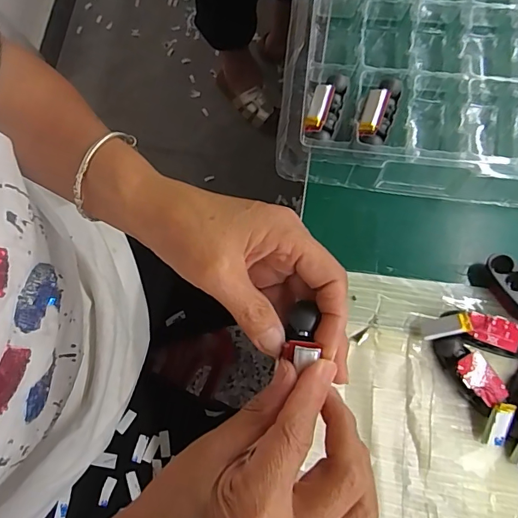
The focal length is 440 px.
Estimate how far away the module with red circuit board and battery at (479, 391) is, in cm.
31.5
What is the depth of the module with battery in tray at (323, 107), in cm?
35.9
